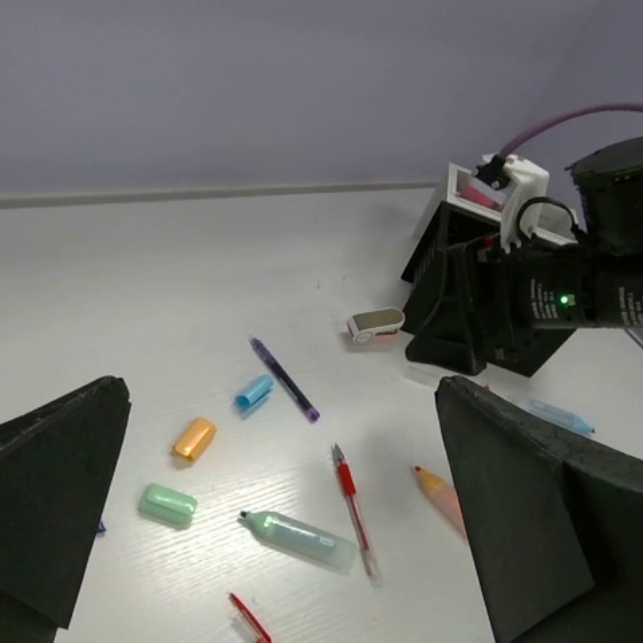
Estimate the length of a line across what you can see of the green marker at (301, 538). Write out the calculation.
Actual size ~ 10.1 cm
Edges: (242, 516), (353, 558)
Size in pixels = sqrt((353 - 242)**2 + (558 - 516)**2) = 119 px
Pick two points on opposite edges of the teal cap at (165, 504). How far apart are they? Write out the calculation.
Actual size ~ 4.3 cm
Edges: (142, 496), (192, 514)
Size in pixels = sqrt((192 - 142)**2 + (514 - 496)**2) = 53 px
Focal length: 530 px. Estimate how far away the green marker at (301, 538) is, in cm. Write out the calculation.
Distance = focal length * actual size / size in pixels = 530 * 10.1 / 119 = 45.0 cm
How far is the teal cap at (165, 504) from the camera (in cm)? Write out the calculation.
Distance = focal length * actual size / size in pixels = 530 * 4.3 / 53 = 43.0 cm
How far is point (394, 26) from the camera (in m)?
0.697
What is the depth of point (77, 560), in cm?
11.8
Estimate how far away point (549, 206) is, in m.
0.707
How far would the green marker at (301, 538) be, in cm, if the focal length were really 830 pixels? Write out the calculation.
Distance = focal length * actual size / size in pixels = 830 * 10.1 / 119 = 70.4 cm
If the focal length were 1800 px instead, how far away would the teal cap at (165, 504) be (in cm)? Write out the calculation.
Distance = focal length * actual size / size in pixels = 1800 * 4.3 / 53 = 146.0 cm
